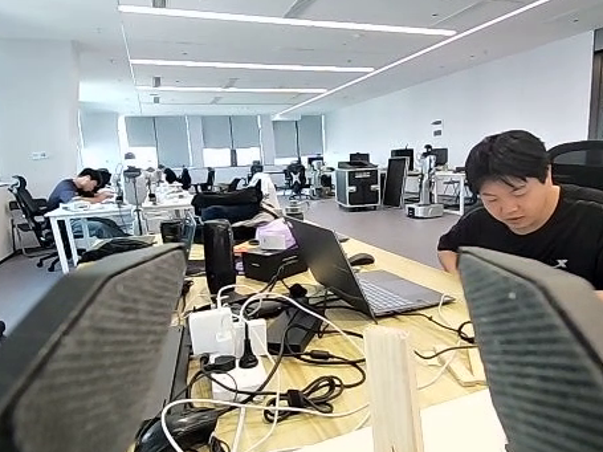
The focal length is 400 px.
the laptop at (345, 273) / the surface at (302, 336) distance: 20.4 centimeters
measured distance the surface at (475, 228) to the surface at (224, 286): 76.2 centimeters
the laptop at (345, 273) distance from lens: 95.1 centimeters
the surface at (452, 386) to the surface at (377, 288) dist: 51.9 centimeters
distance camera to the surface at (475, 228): 115.4 centimeters
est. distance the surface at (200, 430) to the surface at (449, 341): 50.9 centimeters
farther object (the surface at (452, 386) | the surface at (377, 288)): the surface at (377, 288)
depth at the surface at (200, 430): 54.0 centimeters
